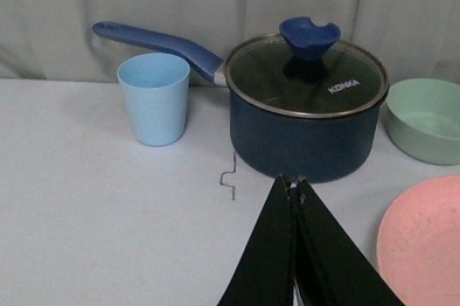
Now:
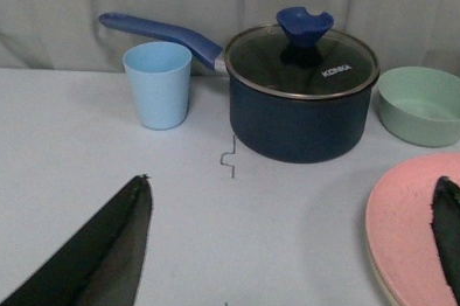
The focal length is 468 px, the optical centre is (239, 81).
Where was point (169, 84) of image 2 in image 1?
[166, 99]
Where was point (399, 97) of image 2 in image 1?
[408, 111]
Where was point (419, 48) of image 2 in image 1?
[429, 59]
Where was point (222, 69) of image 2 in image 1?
[222, 82]
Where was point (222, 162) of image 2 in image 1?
[222, 183]
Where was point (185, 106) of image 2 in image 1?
[182, 121]
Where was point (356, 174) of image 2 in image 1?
[364, 196]
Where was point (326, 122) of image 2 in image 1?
[332, 141]
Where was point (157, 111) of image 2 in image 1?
[153, 127]
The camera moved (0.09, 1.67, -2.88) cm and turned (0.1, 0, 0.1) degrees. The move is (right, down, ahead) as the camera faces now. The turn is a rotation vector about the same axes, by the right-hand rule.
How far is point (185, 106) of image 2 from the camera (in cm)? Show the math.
Match in image 1: (182, 121)
Lens distortion: small
Corrected for the turn = (182, 121) rotated by (-0.1, 0, -0.1) degrees = (182, 122)
Parallax in y = 122 - 106 = 16 px
Pixels from centre = 122 - 81 = 41 px
Depth = (focal length * move down - pixels from centre * move ahead) / parallax = (468 * 1.67 - 41 * (-2.88)) / 16 = (781.56 - (-118.08)) / 16 = 899.64 / 16 = 56.2 cm
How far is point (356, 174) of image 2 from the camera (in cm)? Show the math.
Match in image 1: (364, 196)
Lens distortion: small
Corrected for the turn = (364, 196) rotated by (-0.1, 0, -0.1) degrees = (364, 197)
Parallax in y = 197 - 174 = 23 px
Pixels from centre = 197 - 81 = 116 px
Depth = (focal length * move down - pixels from centre * move ahead) / parallax = (468 * 1.67 - 116 * (-2.88)) / 23 = (781.56 - (-334.08)) / 23 = 1115.64 / 23 = 48.5 cm
